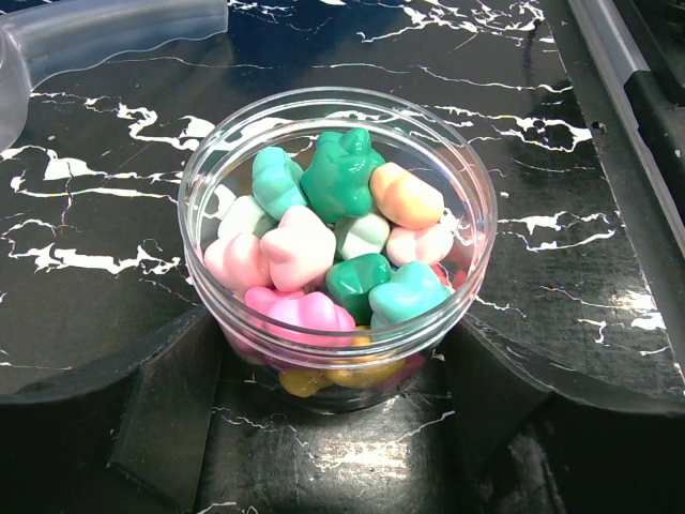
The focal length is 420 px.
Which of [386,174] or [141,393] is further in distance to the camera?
[386,174]

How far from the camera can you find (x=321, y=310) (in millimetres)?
100

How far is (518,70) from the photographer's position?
0.795 feet

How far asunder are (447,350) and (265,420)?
2.51 inches

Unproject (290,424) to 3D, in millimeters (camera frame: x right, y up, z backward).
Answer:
(-18, -54, -136)

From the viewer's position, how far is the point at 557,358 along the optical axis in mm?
153

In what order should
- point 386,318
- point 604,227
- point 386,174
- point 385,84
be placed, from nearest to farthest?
point 386,318
point 386,174
point 604,227
point 385,84

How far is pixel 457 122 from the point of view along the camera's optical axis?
215mm

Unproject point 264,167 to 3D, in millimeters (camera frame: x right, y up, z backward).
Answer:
(-23, 28, -124)

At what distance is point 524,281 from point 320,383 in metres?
0.099

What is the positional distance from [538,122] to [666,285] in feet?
0.329

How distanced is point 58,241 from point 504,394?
0.173 metres

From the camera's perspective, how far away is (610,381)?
149 millimetres

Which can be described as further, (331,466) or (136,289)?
(136,289)

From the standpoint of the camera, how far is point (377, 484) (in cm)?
12.9

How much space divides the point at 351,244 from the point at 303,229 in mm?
17

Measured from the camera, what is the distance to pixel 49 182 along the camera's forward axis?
182 mm

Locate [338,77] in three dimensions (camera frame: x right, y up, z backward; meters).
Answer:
(-0.003, 0.101, -0.230)

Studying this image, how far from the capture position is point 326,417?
138 mm

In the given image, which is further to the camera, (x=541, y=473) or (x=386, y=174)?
(x=386, y=174)

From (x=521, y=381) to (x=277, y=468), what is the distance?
0.274 ft

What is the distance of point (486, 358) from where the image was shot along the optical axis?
0.101 metres

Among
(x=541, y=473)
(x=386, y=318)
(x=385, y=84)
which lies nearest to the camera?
(x=541, y=473)
